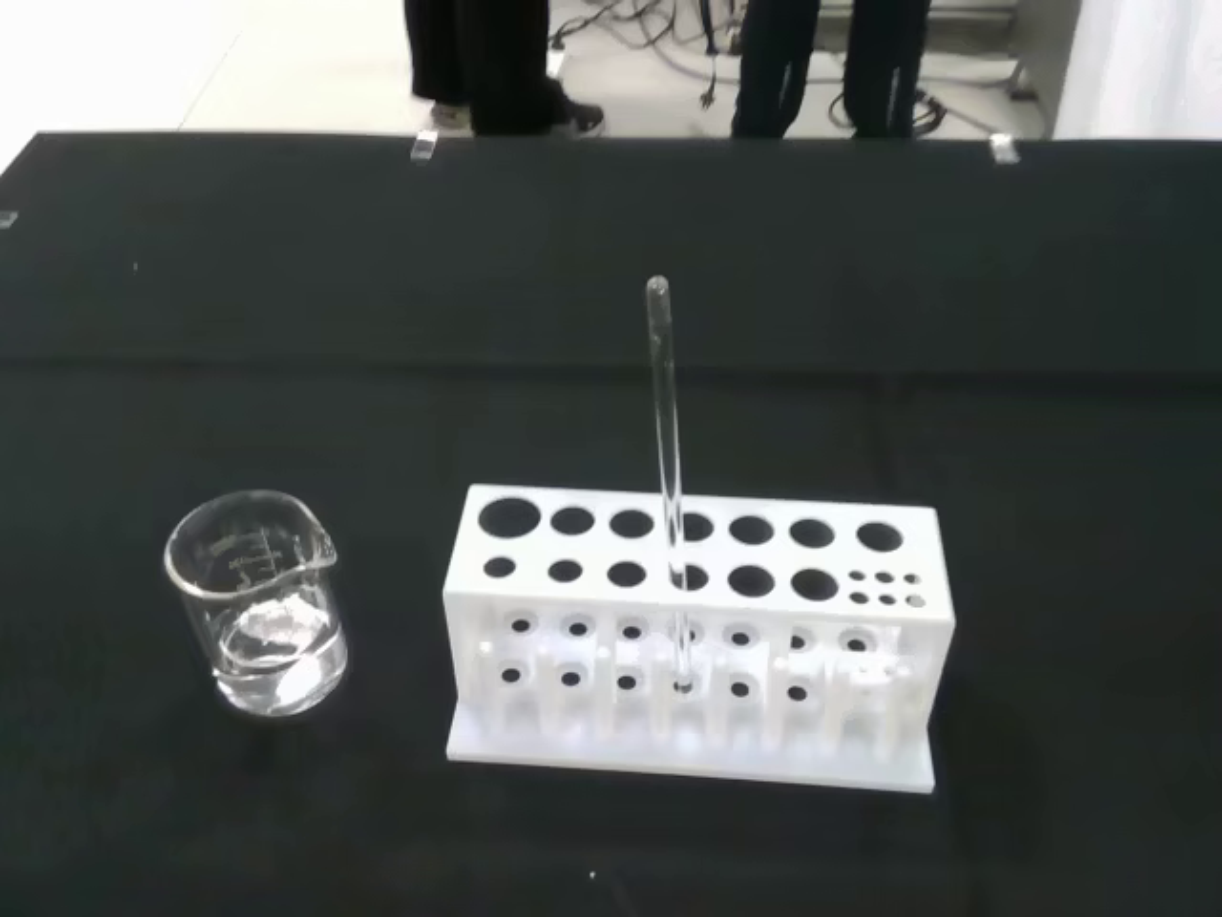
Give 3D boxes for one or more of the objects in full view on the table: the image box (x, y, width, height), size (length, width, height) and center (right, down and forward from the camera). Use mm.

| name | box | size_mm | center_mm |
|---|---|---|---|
| white test tube rack | [445, 485, 510, 306] | [224, 96, 90] | [39, 86, 559] |
| glass beaker | [164, 491, 184, 225] | [67, 64, 99] | [-167, 75, 570] |

